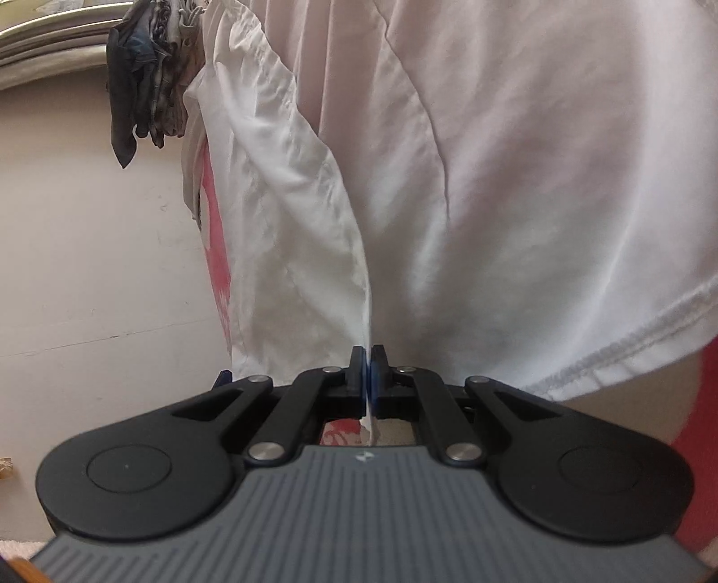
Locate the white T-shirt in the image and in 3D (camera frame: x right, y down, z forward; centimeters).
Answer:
(516, 180), at (5.1, -3.6, 10.1)

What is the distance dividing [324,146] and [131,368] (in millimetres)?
1248

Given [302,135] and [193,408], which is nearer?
[193,408]

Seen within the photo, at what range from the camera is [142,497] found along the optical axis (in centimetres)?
4.0

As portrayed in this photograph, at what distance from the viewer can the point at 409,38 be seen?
114 mm

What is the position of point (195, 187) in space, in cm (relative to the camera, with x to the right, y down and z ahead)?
(-24.8, -14.6, 43.4)

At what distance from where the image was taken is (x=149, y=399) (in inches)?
39.06

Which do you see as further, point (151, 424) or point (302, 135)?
point (302, 135)

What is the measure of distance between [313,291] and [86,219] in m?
1.440

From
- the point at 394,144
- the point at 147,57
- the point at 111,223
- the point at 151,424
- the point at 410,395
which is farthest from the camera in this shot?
the point at 111,223

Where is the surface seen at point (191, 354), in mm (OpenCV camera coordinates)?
(-644, 250, 1117)

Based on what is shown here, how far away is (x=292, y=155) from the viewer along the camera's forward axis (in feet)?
0.540

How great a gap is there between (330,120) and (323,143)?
13 mm

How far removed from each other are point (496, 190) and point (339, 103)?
94 mm

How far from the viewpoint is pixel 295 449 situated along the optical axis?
60mm

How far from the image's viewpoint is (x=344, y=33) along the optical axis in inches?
5.06

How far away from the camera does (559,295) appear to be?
95 mm

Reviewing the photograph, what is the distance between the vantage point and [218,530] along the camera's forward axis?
0.125 ft
